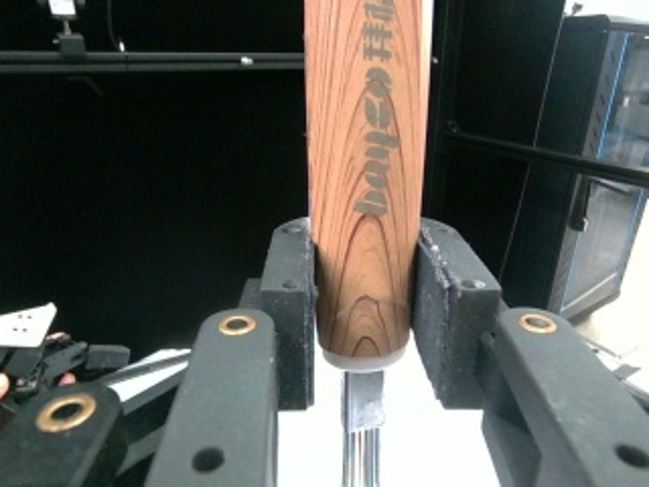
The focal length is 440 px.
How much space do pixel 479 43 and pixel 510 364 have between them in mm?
1439

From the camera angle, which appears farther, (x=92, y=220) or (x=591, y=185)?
(x=591, y=185)

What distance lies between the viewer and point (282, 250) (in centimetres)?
9.1

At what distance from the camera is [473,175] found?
144.7cm

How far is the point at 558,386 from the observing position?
0.187 feet

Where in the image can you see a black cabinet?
(617, 153)

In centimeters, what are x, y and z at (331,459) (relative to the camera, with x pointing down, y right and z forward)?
(21.6, 0.7, 44.0)

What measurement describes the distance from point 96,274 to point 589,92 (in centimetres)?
141.8

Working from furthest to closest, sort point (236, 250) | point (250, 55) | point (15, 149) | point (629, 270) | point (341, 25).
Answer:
1. point (629, 270)
2. point (236, 250)
3. point (250, 55)
4. point (15, 149)
5. point (341, 25)

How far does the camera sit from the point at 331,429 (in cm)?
47.6

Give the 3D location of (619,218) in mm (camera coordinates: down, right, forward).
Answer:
(-103, 1196, 1743)

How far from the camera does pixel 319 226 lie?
0.306 ft

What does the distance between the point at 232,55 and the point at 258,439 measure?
1.11m

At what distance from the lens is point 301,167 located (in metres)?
1.30

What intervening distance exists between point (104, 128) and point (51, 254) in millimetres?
308

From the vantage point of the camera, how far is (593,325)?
183.3 centimetres

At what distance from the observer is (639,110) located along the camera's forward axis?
147.4cm
